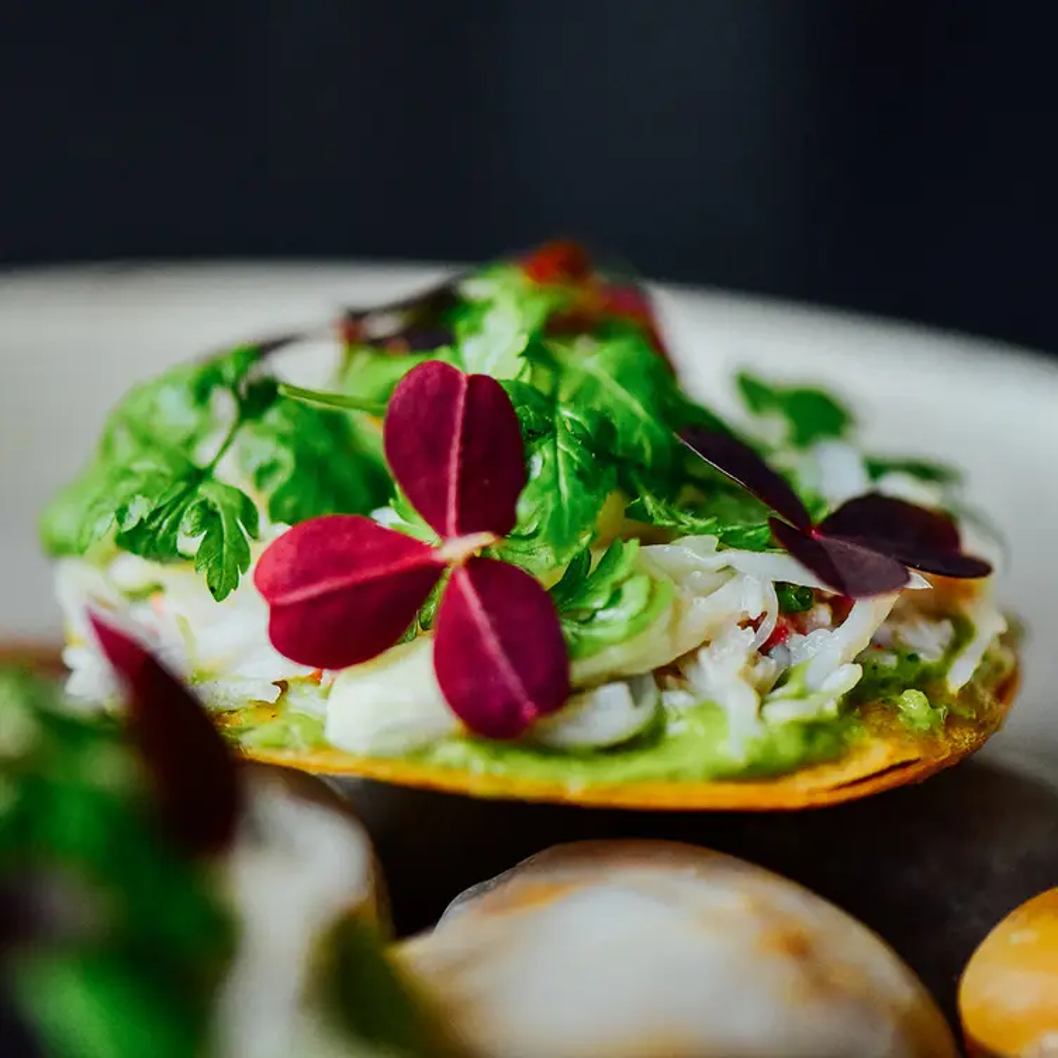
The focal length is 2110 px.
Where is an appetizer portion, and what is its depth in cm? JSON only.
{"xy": [535, 560], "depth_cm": 14.4}
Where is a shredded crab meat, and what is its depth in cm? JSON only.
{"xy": [677, 649], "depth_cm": 14.1}
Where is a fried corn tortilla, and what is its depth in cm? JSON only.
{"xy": [766, 794], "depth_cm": 13.8}
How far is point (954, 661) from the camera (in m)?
0.152
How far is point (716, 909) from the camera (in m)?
0.131
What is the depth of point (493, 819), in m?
0.148
